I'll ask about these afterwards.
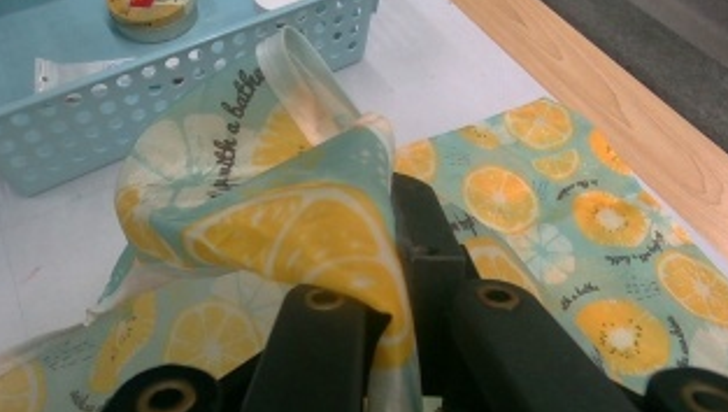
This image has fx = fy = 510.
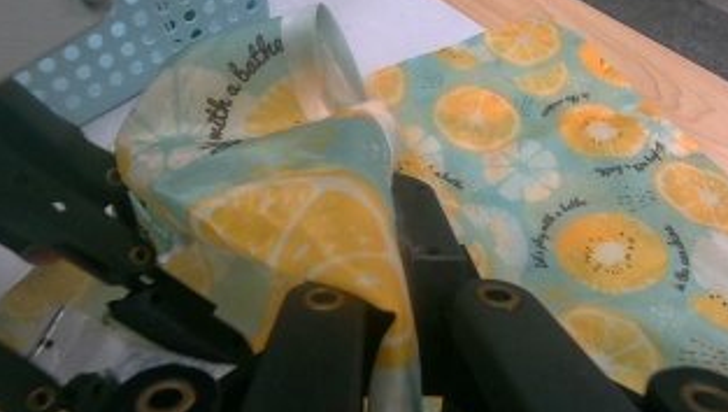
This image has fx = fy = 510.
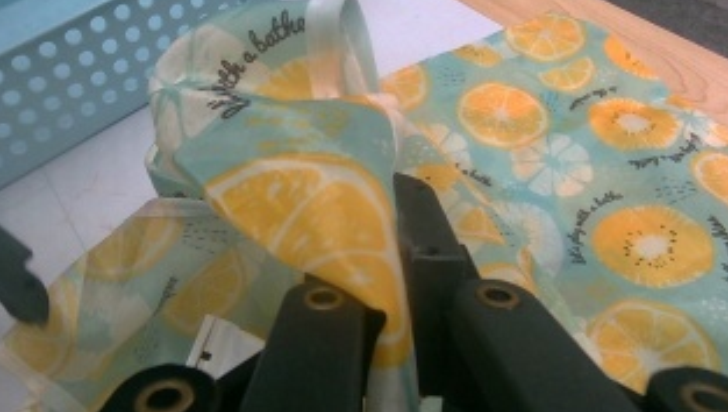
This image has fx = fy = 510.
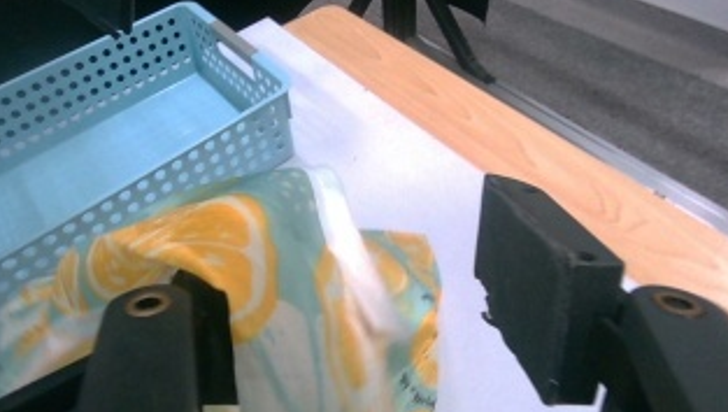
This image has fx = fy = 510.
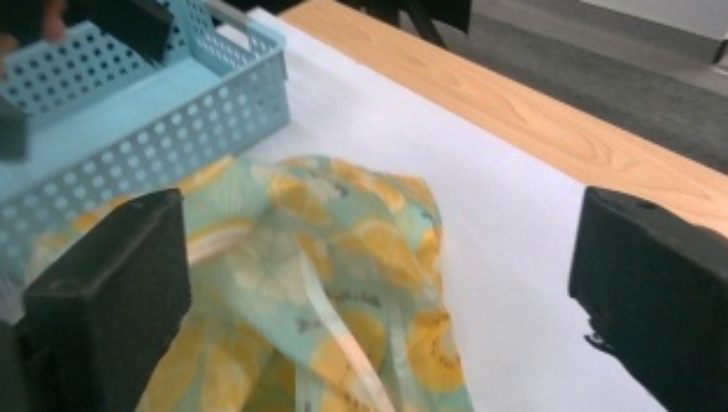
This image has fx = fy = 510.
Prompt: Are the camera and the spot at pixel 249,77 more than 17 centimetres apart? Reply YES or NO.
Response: YES

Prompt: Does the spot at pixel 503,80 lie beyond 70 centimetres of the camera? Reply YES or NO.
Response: NO

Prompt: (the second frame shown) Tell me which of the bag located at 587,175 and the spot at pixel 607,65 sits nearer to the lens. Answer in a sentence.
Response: Weighing the bag located at 587,175 against the spot at pixel 607,65 for camera distance, the nearer is the bag located at 587,175.

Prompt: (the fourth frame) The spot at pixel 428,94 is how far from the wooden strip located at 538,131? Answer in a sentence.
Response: The vector from the wooden strip located at 538,131 to the spot at pixel 428,94 has a length of 11.8 centimetres.

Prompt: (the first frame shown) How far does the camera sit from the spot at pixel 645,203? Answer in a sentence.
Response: The distance between the lens and the spot at pixel 645,203 is 34.2 centimetres.

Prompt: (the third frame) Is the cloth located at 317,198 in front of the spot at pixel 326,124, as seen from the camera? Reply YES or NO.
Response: YES

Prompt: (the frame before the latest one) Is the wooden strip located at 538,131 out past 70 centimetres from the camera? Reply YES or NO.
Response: NO

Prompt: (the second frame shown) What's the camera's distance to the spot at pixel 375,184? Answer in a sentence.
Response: The distance from the camera to the spot at pixel 375,184 is 9.7 centimetres.

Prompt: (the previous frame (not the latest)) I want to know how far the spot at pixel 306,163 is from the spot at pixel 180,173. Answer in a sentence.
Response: The segment joining the spot at pixel 306,163 and the spot at pixel 180,173 has a length of 11.9 centimetres.

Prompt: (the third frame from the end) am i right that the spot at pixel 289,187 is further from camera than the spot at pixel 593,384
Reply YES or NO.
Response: YES

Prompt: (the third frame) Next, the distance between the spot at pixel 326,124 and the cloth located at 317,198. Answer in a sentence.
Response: Taking depth into account, the spot at pixel 326,124 and the cloth located at 317,198 are 2.9 centimetres apart.

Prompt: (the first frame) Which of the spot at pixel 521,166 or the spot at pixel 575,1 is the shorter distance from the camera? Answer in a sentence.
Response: Of the spot at pixel 575,1 and the spot at pixel 521,166, the one nearer the lens is the spot at pixel 521,166.

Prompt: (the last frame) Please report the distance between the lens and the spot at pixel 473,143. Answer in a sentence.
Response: The range from the camera to the spot at pixel 473,143 is 42.8 centimetres.

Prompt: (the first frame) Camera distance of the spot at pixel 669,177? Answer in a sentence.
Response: The camera sees the spot at pixel 669,177 at a depth of 39.0 centimetres.

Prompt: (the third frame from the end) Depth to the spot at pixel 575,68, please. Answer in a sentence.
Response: The range from the camera to the spot at pixel 575,68 is 31.3 centimetres.

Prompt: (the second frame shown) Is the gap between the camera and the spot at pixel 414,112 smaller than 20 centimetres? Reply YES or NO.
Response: NO

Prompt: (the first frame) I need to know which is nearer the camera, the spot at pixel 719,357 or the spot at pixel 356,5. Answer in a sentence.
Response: Of the spot at pixel 719,357 and the spot at pixel 356,5, the camera is closer to the spot at pixel 719,357.

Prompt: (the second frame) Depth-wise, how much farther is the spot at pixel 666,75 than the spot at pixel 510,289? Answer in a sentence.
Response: The camera's distance to the spot at pixel 666,75 is greater than its distance to the spot at pixel 510,289 by 27.9 centimetres.

